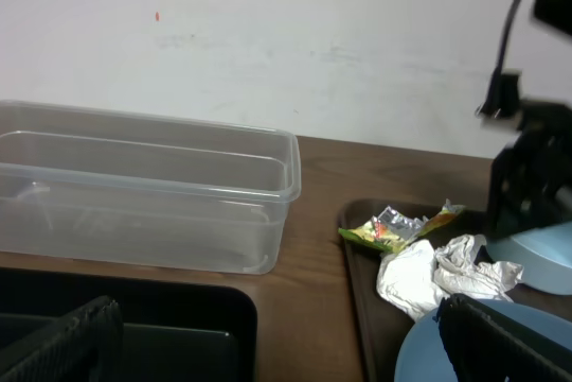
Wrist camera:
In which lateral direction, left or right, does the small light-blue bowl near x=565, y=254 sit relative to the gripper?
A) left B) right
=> B
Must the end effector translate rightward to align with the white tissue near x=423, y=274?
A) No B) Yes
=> B
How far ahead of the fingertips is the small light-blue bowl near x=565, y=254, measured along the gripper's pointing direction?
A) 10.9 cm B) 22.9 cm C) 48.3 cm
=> B
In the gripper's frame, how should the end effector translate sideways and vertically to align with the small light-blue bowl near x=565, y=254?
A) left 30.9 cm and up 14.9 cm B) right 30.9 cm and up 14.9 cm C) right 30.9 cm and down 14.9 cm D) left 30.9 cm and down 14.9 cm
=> C
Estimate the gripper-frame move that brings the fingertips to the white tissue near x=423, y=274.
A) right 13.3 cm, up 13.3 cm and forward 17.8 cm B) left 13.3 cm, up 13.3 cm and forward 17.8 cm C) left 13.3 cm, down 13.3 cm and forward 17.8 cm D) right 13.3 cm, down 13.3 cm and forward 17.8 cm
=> D
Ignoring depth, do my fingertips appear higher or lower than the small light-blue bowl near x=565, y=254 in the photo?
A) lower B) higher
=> A
